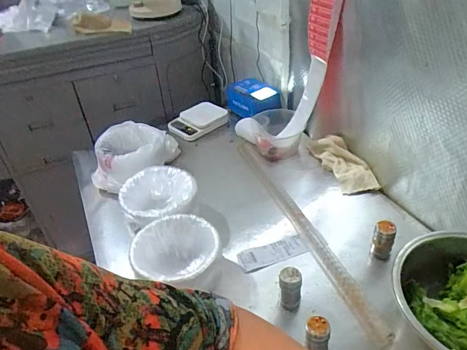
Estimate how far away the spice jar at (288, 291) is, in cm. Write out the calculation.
Edges: (289, 266), (291, 311)
Actual size ~ 8.5 cm
Size in the image = sqrt((291 - 289)**2 + (311 - 266)**2) = 45 px
Focal length ~ 370 px
Depth = focal length * actual size / size in the image = 370 * 8.5 / 45 = 69.9 cm
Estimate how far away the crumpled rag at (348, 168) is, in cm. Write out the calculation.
Edges: (308, 143), (380, 188)
Actual size ~ 23.2 cm
Size in the image = sqrt((380 - 308)**2 + (188 - 143)**2) = 85 px
Depth = focal length * actual size / size in the image = 370 * 23.2 / 85 = 101.0 cm
